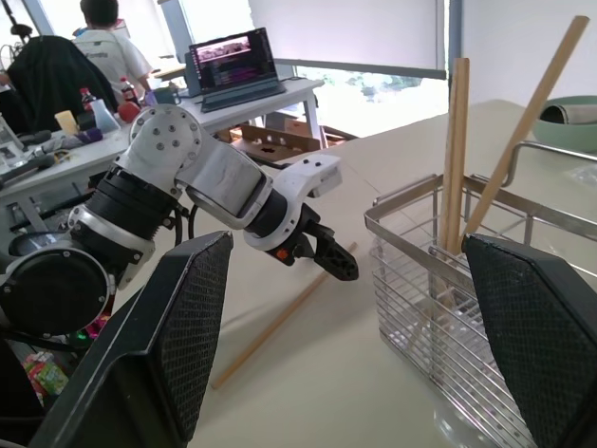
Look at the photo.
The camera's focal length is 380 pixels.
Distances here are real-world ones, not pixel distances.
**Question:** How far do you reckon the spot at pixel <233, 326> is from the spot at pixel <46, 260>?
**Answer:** 7.7 inches

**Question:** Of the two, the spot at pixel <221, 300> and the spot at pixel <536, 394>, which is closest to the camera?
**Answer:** the spot at pixel <536, 394>

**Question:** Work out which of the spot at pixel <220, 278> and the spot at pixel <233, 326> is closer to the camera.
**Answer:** The spot at pixel <220, 278> is closer.

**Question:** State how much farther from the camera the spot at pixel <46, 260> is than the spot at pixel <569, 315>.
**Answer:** Close to 7.4 inches.

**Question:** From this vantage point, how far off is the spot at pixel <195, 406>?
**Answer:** It's about 2.8 inches away.

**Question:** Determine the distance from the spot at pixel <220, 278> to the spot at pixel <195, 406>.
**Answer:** I'd say 1.2 inches.

